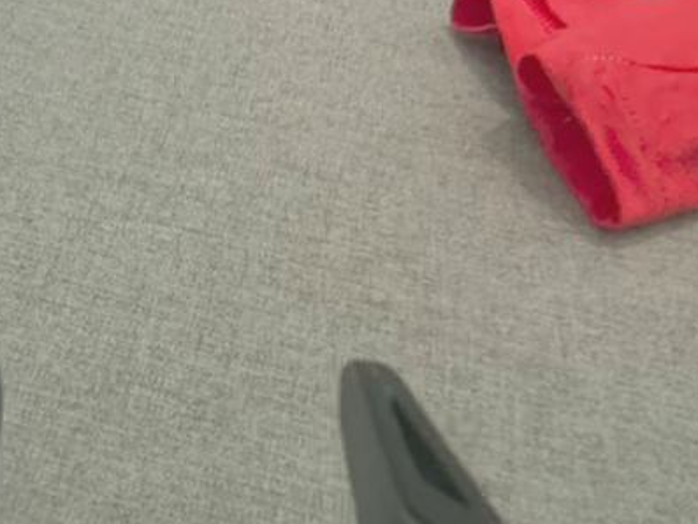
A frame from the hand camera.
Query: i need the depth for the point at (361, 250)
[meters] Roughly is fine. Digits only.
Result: 0.20
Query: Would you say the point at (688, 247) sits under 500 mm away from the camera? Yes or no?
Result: yes
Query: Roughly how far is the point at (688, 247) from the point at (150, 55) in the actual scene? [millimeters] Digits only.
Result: 141
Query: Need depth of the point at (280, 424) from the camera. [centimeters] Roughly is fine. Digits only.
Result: 16
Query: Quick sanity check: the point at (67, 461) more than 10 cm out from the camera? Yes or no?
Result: yes
